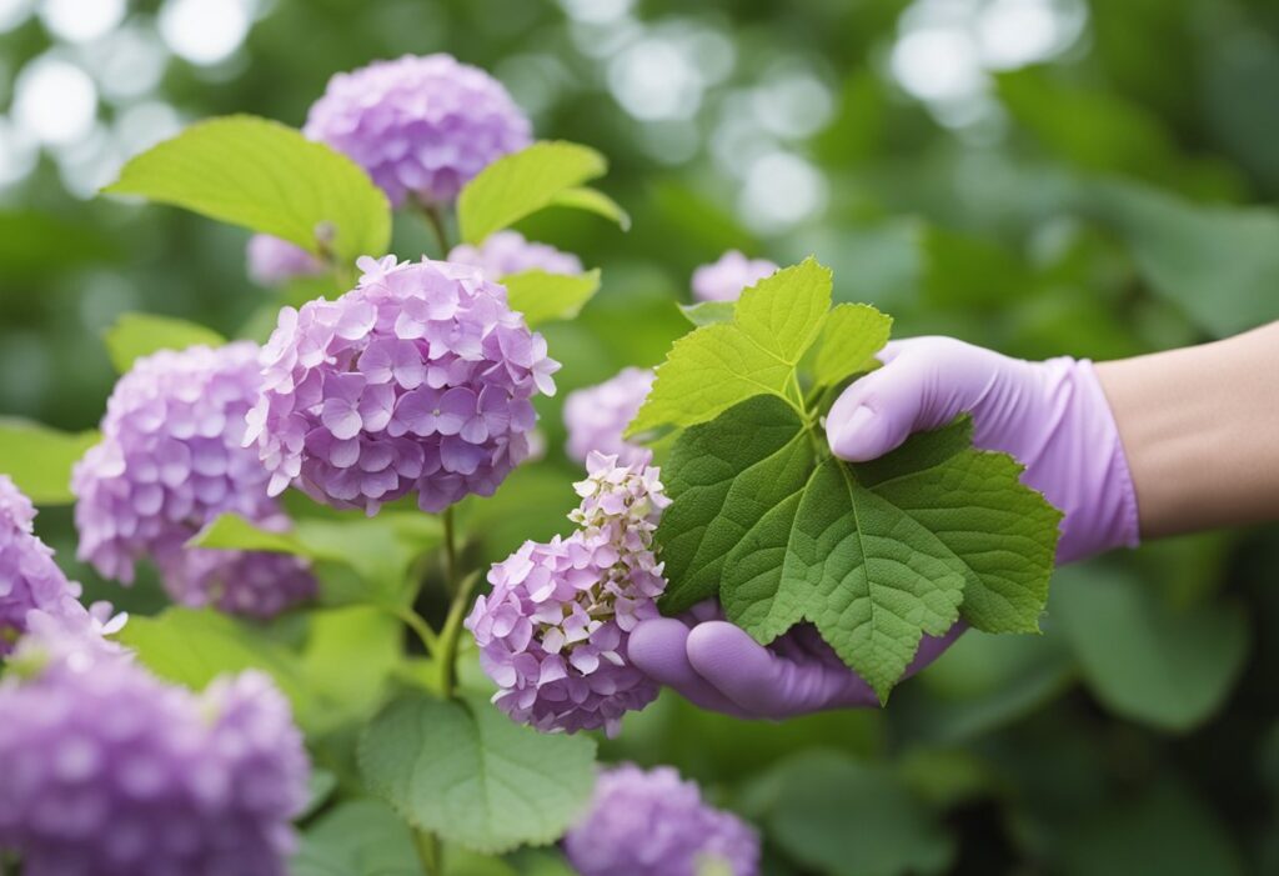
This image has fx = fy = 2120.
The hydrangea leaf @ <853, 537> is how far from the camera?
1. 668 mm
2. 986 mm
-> 1.
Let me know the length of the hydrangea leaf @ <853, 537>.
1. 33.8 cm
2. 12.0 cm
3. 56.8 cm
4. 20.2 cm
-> 2.
